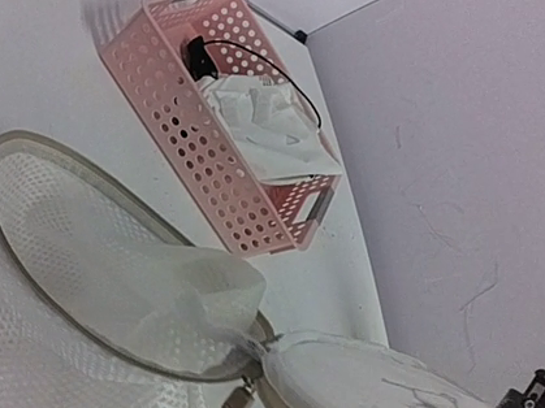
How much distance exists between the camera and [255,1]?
0.811 metres

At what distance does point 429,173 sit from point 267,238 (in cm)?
47.7

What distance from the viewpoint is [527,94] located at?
0.712 metres

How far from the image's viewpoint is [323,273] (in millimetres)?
641

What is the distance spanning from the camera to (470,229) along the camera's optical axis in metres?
0.756

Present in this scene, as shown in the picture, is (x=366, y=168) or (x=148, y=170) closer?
(x=148, y=170)

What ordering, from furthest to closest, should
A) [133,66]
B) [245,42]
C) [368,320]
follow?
[368,320] → [245,42] → [133,66]

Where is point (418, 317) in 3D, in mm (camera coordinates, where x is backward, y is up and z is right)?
(-791, -211, 277)

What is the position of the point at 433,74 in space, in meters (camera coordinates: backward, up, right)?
(-0.815, 0.256, 0.318)

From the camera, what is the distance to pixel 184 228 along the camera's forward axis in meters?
0.433

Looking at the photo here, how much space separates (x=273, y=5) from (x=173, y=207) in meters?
0.584

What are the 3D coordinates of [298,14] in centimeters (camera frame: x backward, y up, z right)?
(-89.1, 40.3, 5.9)

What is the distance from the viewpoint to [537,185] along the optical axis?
69.3 cm

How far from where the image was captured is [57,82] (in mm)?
356

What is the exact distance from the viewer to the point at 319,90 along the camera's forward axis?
0.879 meters

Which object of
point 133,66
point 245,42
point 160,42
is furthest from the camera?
point 245,42

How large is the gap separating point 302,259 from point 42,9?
17.53 inches

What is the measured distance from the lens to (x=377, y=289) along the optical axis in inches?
33.03

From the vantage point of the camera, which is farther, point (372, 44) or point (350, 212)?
point (372, 44)

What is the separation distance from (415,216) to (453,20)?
40.4 centimetres

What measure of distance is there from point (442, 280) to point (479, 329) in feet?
0.378

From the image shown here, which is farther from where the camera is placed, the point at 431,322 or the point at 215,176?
the point at 431,322

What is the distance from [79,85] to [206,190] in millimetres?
163
